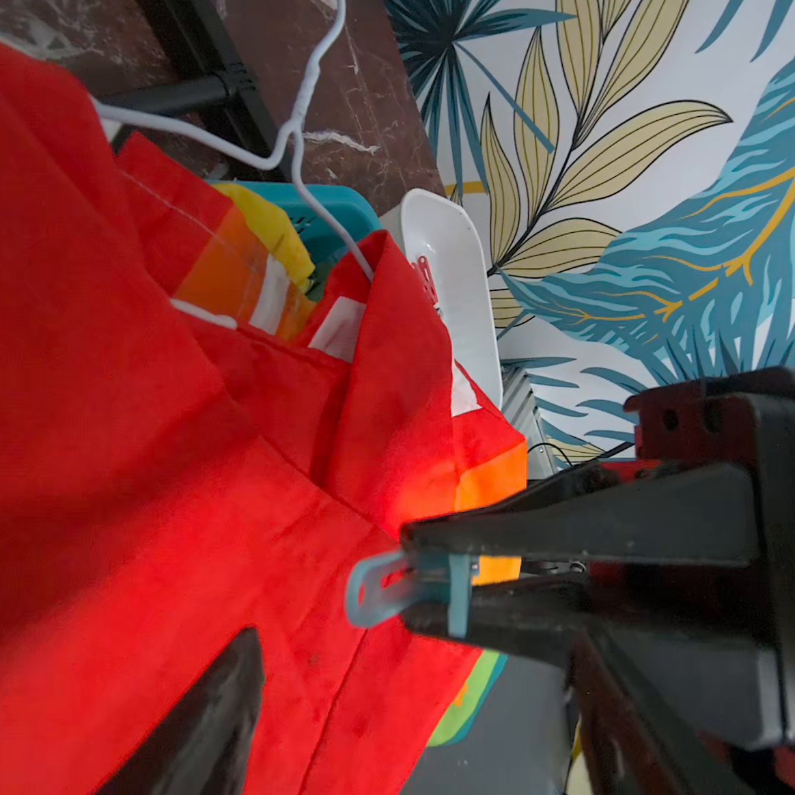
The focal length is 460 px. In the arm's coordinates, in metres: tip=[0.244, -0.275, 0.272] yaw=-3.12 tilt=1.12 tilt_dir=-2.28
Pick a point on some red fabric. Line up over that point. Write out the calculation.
Red fabric: pixel (110, 480)
Where the gripper would land: (219, 606)
Error right in the image ≈ -0.038 m
Error up in the image ≈ 0.032 m
Image right, in the arm's axes = (cos(yaw), sin(yaw)) = (cos(-3.12), sin(-3.12)) = (-1.000, -0.022)
Image up, in the arm's axes = (-sin(yaw), cos(yaw)) = (0.022, -1.000)
Move = error right × image right + error up × image up = -0.038 × (-1.000, -0.022) + 0.032 × (0.022, -1.000) = (0.039, -0.031) m
Goal = tip + move = (0.244, -0.275) + (0.039, -0.031) = (0.283, -0.306) m
Distance to move = √(0.039² + (-0.031)²) = 0.050 m
Lined up already (within 0.02 m)? 0.050 ≥ 0.02, so no
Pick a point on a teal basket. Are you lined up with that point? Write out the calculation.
Teal basket: pixel (351, 210)
Where the gripper would land: (219, 606)
Error right in the image ≈ 0.120 m
Error up in the image ≈ 0.223 m
Image right, in the arm's axes = (cos(yaw), sin(yaw)) = (cos(-3.12), sin(-3.12)) = (-1.000, -0.022)
Image up, in the arm's axes = (-sin(yaw), cos(yaw)) = (0.022, -1.000)
Move = error right × image right + error up × image up = 0.120 × (-1.000, -0.022) + 0.223 × (0.022, -1.000) = (-0.115, -0.226) m
Goal = tip + move = (0.244, -0.275) + (-0.115, -0.226) = (0.129, -0.501) m
Distance to move = √((-0.115)² + (-0.226)²) = 0.254 m
Lined up (within 0.02 m)? 0.254 ≥ 0.02, so no
